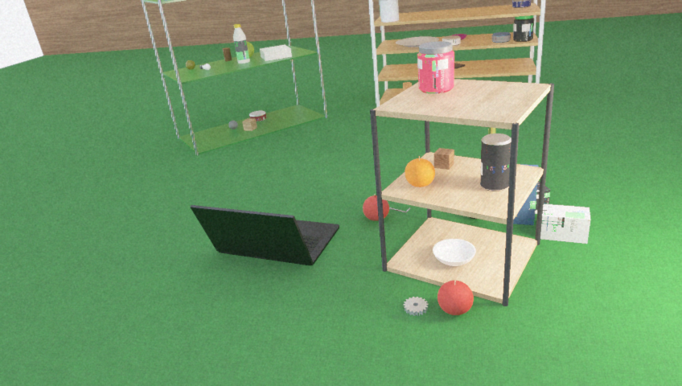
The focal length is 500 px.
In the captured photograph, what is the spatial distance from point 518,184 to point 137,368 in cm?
95.8

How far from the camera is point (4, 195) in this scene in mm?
2041

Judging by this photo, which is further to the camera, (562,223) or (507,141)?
(562,223)

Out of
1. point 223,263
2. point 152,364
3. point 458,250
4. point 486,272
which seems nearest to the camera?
point 152,364

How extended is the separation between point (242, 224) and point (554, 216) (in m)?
0.829

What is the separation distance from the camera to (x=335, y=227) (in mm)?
1516

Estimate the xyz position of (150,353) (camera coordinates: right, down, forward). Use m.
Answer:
(-0.429, 0.362, 1.128)

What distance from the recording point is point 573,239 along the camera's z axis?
1340 millimetres

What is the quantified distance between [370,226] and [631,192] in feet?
2.680

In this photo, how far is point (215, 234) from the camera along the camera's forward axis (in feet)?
4.618

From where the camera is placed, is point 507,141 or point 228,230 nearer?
point 507,141

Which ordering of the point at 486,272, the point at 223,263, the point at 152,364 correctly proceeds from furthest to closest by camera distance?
the point at 223,263, the point at 486,272, the point at 152,364

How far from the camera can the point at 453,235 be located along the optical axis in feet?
4.634

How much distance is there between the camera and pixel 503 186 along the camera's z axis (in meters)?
1.161

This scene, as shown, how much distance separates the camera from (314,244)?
1.445m

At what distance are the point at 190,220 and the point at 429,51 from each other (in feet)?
3.223

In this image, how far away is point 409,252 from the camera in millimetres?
1356

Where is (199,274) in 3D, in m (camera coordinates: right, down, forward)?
(-0.394, 0.227, 1.389)

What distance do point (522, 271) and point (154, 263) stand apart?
102.1cm

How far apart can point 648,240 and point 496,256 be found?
0.409 m

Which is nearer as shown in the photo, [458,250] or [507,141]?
[507,141]

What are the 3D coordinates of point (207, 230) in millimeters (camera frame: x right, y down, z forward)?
(-374, 105, 1406)

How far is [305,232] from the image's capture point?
4.966 ft
